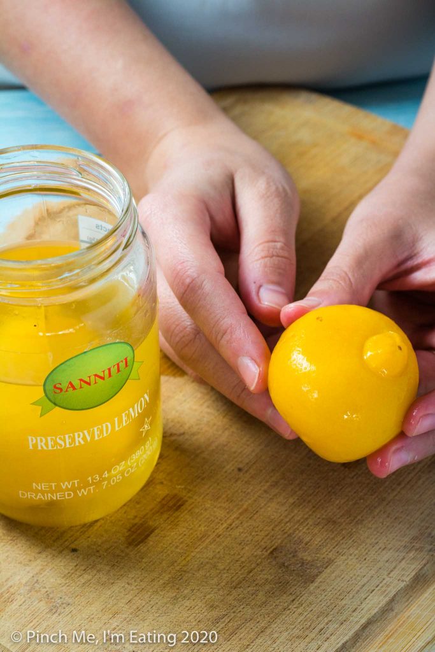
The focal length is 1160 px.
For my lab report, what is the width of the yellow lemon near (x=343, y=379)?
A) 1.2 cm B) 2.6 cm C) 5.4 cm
C)
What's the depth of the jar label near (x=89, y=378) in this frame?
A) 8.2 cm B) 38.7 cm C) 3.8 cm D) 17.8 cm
B)
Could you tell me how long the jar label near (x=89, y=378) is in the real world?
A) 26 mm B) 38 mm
B)
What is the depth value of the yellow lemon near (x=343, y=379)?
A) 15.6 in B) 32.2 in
A)
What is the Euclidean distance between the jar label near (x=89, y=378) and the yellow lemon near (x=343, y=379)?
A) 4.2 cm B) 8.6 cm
B)
